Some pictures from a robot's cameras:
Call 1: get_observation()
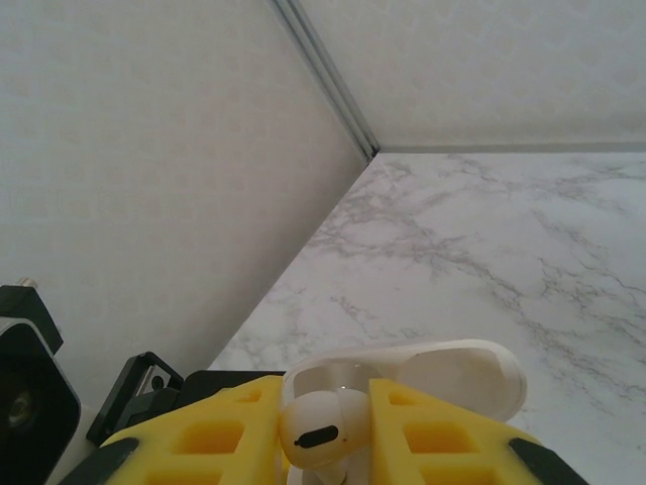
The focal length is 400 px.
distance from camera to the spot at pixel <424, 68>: 63 cm.
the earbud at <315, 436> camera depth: 8 cm.
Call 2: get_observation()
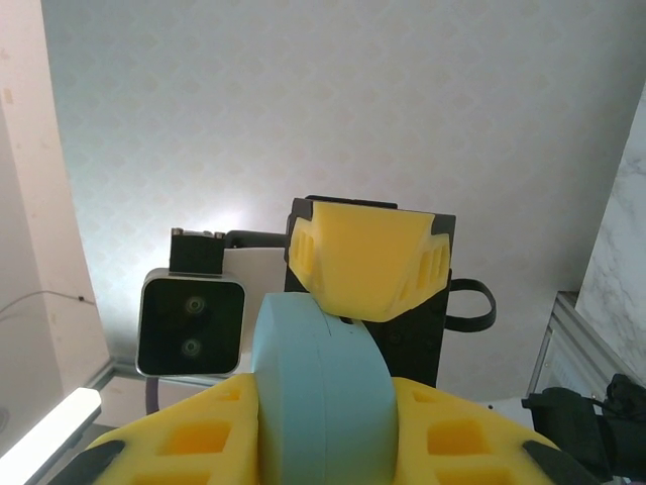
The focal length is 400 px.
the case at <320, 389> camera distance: 8 cm.
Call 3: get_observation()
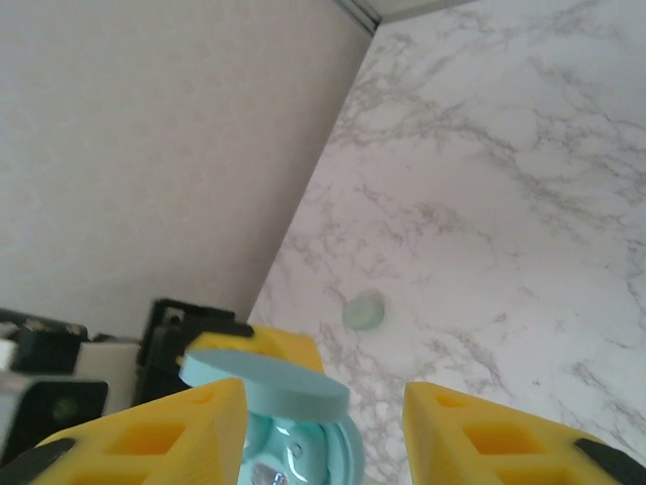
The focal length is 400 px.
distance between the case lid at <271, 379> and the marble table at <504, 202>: 42 cm.
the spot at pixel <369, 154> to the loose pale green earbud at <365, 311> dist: 28 cm.
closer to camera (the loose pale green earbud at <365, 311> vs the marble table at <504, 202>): The marble table.
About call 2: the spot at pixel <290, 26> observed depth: 62 cm.
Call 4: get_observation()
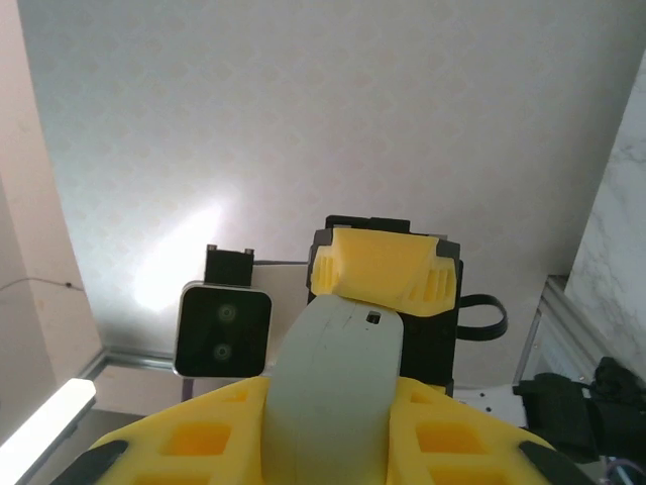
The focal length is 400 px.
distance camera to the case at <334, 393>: 8 cm.
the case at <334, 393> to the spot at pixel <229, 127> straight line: 66 cm.
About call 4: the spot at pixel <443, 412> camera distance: 7 cm.
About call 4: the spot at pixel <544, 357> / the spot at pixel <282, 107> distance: 64 cm.
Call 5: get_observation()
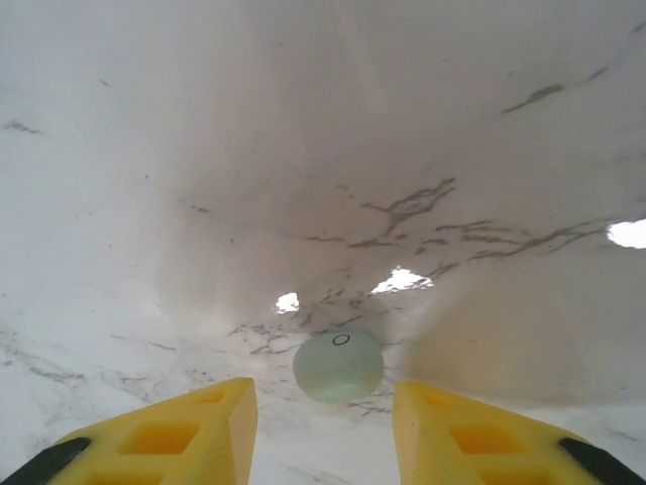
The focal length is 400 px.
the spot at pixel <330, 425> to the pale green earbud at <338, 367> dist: 3 cm.
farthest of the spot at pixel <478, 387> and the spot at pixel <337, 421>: The spot at pixel <337, 421>.
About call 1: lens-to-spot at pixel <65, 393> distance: 10 cm.
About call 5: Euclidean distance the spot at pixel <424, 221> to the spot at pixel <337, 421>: 7 cm.
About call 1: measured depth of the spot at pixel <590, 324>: 39 cm.
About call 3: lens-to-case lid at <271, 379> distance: 11 cm.
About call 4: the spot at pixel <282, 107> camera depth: 65 cm.
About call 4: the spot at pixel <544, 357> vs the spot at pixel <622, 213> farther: The spot at pixel <544, 357>.
